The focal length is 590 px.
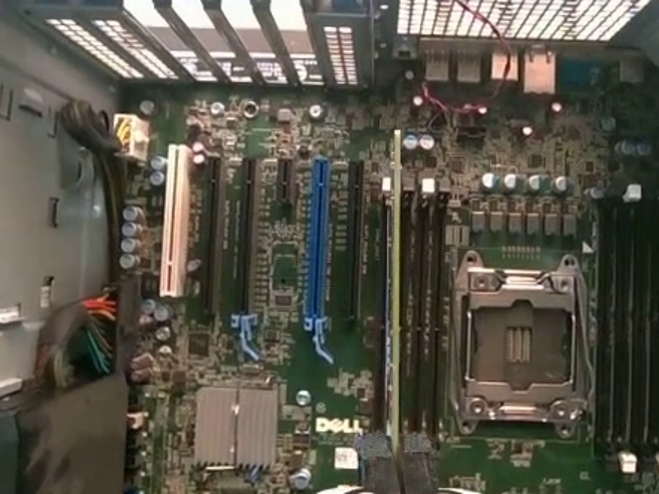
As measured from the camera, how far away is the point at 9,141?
10.10 inches

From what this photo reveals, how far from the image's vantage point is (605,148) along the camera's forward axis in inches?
12.99

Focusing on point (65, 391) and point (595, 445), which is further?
point (595, 445)

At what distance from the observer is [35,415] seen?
0.241 meters

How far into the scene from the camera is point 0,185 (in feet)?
0.827

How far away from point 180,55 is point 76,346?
157 mm

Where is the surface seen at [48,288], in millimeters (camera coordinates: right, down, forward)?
(-136, 20, 293)

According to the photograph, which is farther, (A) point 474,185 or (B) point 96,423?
(A) point 474,185

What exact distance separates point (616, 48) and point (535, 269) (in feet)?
0.421

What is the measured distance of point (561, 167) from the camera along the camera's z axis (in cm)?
33.2

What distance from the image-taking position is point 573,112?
332 mm

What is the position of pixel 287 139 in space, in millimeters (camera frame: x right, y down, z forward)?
(-24, -63, 345)

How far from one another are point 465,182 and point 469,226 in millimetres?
25

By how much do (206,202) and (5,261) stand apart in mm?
115

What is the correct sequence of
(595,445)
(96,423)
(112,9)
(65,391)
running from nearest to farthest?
(112,9), (65,391), (96,423), (595,445)

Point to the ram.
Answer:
(395,294)

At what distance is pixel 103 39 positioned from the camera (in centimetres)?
28.1

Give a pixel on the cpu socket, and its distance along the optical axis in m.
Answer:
[516, 344], 0.328 m

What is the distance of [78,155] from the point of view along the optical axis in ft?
1.003
